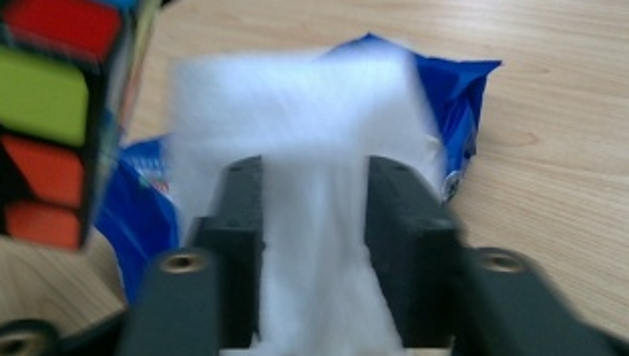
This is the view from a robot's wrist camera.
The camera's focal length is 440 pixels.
Let me know the depth of the blue packet at (x=463, y=91). No need to be exact. Say it as you would aloud. Answer: Eight inches.
Point (x=61, y=310) — depth? No need to be exact. Say it as you would aloud. Answer: Eight inches.
Give me the depth of point (x=545, y=272). No need to be exact. Say it as you would aloud. Answer: Seven inches.
